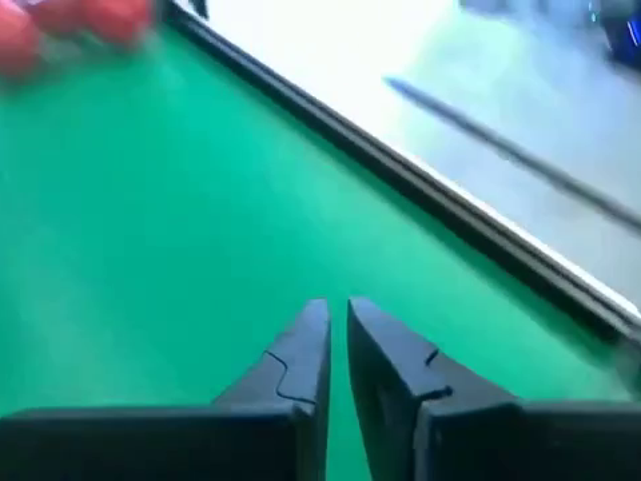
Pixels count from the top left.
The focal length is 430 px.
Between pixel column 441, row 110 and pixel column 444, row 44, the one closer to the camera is pixel column 441, row 110.
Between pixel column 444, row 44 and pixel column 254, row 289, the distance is 239 cm.
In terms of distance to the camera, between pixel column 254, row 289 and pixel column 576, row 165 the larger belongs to pixel column 576, row 165.
